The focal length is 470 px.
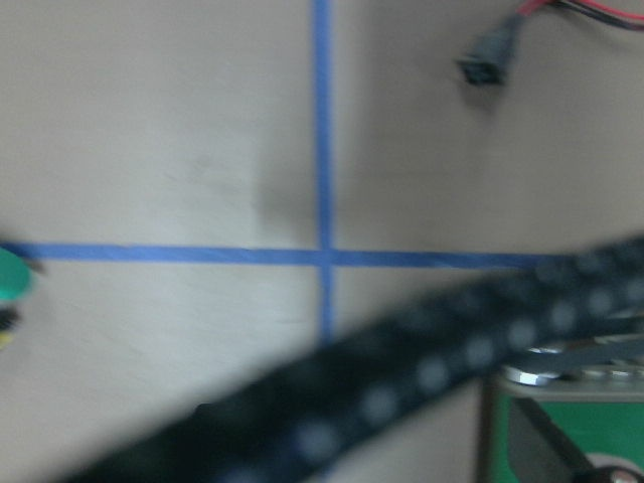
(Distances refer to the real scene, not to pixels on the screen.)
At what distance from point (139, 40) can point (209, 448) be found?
220mm

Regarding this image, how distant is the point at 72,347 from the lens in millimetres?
300

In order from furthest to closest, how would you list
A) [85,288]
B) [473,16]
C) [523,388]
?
[85,288] → [473,16] → [523,388]

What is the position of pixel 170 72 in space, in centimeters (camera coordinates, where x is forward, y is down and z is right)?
(25.9, -9.5, -8.6)

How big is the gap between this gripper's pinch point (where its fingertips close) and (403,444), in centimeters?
17.5

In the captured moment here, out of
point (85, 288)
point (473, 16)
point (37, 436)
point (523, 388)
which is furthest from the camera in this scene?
point (37, 436)

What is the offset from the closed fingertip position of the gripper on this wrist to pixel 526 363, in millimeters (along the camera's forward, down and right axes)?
(77, 4, 90)

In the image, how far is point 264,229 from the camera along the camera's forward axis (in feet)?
0.93

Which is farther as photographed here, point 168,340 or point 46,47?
point 168,340

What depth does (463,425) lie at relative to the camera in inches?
12.19

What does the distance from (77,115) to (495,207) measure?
0.816 feet

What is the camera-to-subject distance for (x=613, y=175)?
0.914 ft

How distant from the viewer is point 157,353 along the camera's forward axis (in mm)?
302

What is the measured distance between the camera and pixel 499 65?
0.812ft

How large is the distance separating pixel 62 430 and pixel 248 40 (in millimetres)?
279

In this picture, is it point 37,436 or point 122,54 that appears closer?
point 122,54

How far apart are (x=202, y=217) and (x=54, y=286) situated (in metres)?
0.10

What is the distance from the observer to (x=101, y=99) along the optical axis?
10.30 inches

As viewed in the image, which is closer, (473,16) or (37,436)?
(473,16)

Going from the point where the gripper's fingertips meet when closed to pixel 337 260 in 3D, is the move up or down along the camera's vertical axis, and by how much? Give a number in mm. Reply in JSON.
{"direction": "up", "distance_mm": 47}

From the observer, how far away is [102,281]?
11.37 inches

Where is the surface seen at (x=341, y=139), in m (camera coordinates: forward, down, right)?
(0.270, -0.060, 0.010)

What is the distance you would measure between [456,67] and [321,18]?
7.9cm

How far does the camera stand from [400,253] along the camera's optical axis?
288 millimetres

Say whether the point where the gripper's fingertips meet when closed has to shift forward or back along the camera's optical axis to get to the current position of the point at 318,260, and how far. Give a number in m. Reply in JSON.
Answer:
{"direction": "forward", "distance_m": 0.128}

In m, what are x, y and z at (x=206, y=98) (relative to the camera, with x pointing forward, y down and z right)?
(0.263, -0.082, -0.066)

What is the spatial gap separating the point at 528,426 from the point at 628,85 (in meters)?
0.23
